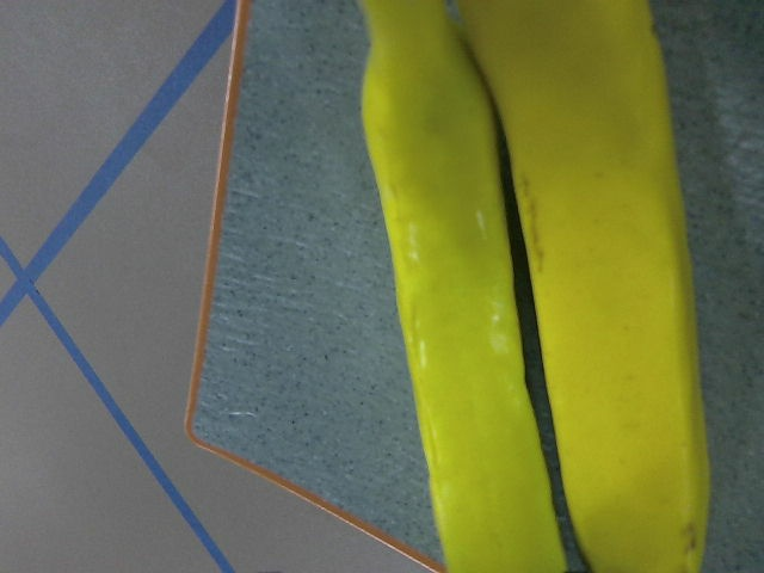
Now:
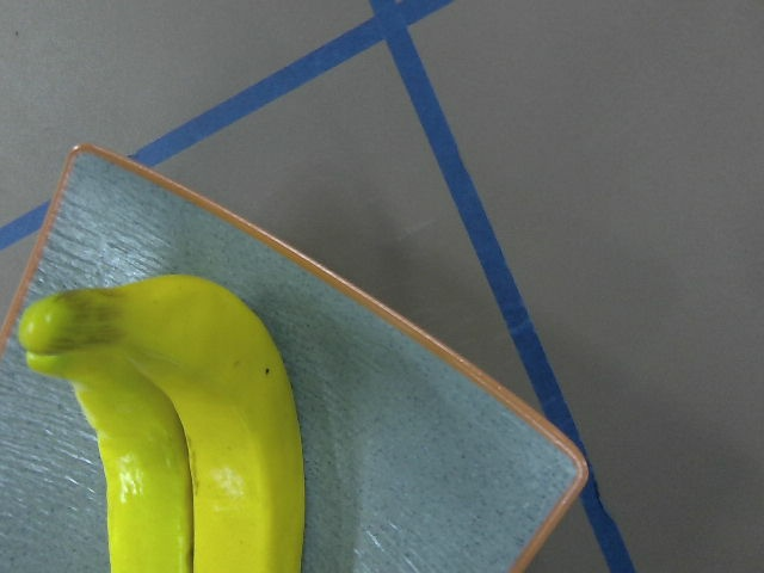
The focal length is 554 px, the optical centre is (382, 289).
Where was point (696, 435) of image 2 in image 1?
out of view
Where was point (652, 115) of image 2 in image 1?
out of view
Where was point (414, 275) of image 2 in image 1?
out of view
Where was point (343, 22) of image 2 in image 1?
out of view
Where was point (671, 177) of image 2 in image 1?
out of view
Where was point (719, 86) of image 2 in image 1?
out of view
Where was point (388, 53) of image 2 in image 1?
out of view
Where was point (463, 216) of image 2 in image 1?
out of view
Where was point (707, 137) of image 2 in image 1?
out of view
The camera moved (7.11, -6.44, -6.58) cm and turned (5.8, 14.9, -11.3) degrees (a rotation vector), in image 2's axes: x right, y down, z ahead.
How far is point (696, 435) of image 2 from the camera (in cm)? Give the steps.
Same point in image 1: out of view, so can't triangulate
Depth by eye ≈ 22.7 cm
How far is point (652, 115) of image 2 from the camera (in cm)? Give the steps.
Same point in image 1: out of view, so can't triangulate
Depth by eye ≈ 21.4 cm
